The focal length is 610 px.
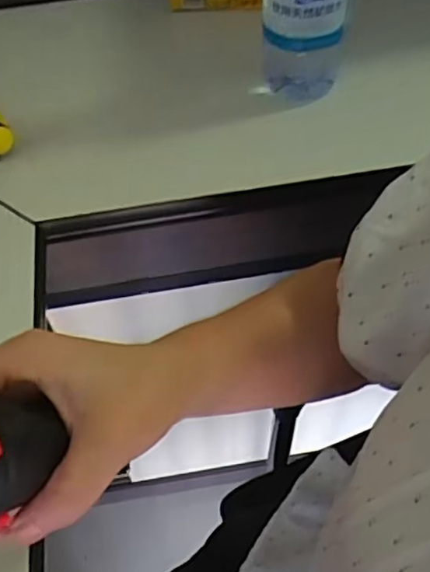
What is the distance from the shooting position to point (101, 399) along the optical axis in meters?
0.244

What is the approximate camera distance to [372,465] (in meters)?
0.280

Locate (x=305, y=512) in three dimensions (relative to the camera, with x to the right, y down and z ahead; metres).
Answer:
(0.070, 0.176, 0.469)

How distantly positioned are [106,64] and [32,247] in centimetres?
27.3

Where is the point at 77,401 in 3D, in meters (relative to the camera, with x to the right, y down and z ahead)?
(-0.055, 0.046, 0.242)

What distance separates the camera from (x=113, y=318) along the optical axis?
1.982 ft

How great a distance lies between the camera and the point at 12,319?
0.418 meters

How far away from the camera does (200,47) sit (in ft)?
2.034

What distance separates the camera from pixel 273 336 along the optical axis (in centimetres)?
34.2

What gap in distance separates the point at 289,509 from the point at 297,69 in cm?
34.5

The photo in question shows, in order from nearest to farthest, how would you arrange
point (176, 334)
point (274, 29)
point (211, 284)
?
point (176, 334) → point (274, 29) → point (211, 284)

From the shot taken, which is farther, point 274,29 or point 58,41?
point 58,41

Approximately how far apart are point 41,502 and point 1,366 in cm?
5.4

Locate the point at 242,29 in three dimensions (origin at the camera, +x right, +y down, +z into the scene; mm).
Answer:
(26, -249, 605)

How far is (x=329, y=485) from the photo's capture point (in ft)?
1.578

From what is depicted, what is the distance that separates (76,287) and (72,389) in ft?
1.086

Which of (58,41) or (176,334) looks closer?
(176,334)

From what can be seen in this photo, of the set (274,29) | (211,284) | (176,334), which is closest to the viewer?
(176,334)

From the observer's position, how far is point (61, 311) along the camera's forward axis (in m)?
0.587

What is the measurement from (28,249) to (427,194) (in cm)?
27.3

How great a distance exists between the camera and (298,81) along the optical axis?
1.624ft

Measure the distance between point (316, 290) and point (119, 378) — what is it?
6.96 inches
